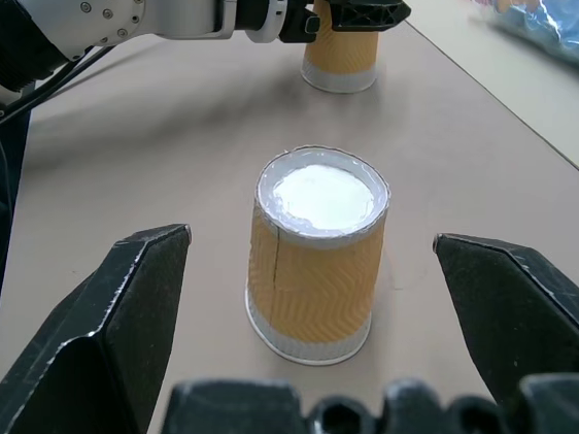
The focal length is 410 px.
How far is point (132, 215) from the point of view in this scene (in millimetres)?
259

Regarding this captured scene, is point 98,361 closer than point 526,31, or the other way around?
point 98,361

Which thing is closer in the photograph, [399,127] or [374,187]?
[374,187]

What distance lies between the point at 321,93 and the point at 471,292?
307mm

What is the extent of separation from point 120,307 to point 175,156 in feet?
0.821

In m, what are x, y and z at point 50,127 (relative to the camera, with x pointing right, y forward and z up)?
(-0.187, 0.314, 0.071)

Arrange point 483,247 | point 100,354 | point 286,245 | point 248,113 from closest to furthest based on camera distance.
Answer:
point 100,354, point 483,247, point 286,245, point 248,113

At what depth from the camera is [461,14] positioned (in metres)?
0.512

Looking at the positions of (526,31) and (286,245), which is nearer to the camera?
(286,245)

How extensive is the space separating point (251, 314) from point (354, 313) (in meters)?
0.057

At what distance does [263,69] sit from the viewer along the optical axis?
39.2 centimetres

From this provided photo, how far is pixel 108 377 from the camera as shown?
0.060 metres

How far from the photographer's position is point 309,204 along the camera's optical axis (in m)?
0.168

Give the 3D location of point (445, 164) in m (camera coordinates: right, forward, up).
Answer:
(0.118, 0.309, 0.040)

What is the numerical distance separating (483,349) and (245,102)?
0.305m

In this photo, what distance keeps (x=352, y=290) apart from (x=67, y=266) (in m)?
0.166

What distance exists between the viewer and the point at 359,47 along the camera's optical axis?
33.6 centimetres

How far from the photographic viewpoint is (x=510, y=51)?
17.58 inches

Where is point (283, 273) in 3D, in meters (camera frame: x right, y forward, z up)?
(-0.002, 0.169, -0.023)

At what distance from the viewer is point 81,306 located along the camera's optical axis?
0.201 feet

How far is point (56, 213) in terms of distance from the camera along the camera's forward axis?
258mm

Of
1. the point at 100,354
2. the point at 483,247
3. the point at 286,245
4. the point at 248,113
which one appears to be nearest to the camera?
the point at 100,354

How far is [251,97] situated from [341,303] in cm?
23.6
